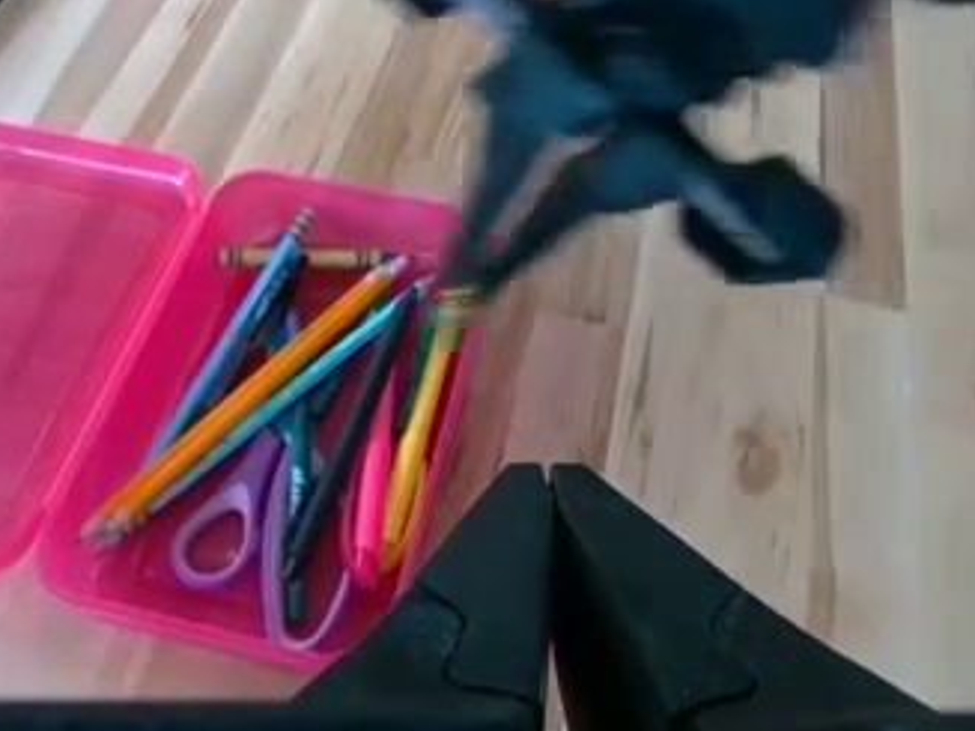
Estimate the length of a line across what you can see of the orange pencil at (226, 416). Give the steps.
True size: about 18.8 cm
Edge pixels: (95, 538), (395, 260)
Size in the image = sqrt((395 - 95)^2 + (538 - 260)^2) = 409 px
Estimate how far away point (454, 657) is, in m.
0.064
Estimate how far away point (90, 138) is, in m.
0.540
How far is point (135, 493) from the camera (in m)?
0.409
